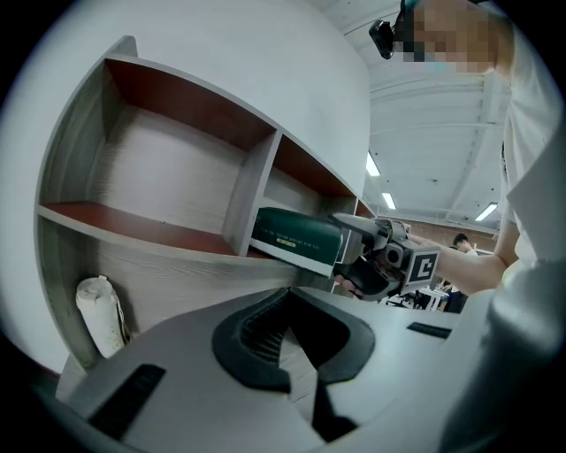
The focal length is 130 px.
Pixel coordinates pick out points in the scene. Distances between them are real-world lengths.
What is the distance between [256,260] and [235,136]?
24.7cm

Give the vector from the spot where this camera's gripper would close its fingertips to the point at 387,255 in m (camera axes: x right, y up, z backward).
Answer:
(0.143, 0.009, -0.053)

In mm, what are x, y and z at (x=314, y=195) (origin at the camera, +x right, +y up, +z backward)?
(105, 100, -446)

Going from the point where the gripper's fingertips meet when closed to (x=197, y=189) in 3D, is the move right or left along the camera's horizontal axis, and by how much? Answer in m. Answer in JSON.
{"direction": "left", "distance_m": 0.192}

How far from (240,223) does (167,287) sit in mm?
242

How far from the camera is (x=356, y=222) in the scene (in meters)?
0.19

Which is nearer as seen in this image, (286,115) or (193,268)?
(193,268)

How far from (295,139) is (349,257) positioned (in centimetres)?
57.2

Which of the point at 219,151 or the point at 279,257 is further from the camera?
the point at 219,151

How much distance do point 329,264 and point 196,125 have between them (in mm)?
358

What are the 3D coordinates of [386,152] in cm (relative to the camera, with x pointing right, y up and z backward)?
(194.1, 137.6, -198.7)

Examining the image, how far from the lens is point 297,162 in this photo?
0.28 meters

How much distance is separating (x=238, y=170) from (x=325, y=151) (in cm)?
34.7

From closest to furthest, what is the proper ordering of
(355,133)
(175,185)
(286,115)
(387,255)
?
(387,255) < (175,185) < (286,115) < (355,133)

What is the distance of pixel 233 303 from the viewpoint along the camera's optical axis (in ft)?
0.25

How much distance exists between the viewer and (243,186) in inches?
9.49

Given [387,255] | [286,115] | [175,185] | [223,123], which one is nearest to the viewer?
[387,255]

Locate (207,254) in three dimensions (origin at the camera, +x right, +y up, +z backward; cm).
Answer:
(-10.0, -3.9, -15.8)

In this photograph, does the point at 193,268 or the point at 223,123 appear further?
the point at 193,268

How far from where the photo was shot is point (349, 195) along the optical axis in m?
0.38

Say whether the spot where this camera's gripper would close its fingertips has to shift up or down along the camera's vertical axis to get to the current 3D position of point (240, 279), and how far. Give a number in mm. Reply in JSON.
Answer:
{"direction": "down", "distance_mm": 96}

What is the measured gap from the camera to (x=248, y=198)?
20.8 centimetres

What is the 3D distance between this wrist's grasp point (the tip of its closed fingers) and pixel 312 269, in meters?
0.09

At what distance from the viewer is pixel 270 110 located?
297 mm

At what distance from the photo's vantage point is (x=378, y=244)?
0.18 m

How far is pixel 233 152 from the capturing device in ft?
0.93

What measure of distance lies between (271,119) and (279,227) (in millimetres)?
173
